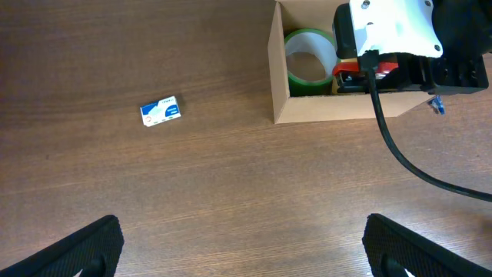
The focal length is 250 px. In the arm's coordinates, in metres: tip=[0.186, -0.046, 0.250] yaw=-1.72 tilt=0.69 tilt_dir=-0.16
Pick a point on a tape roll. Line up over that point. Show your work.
Tape roll: pixel (308, 41)
Where the gripper would land: (243, 206)
Offset right in the picture ≈ 0.095 m
Offset up in the picture ≈ 0.242 m
Picture right, in the arm's axes = (cos(yaw), sin(yaw)) = (cos(-1.72), sin(-1.72)) = (-0.149, -0.989)
Picture up, in the arm's axes = (-sin(yaw), cos(yaw)) = (0.989, -0.149)
Move = offset right · picture right + offset up · picture up = 0.095 · (-0.149, -0.989) + 0.242 · (0.989, -0.149) = (0.225, -0.130) m
New position = tip + move = (0.186, -0.046) + (0.225, -0.130) = (0.411, -0.176) m
Length of the move = √(0.225² + (-0.130)²) = 0.260 m
Already lined up (within 0.02 m)? 0.260 ≥ 0.02, so no
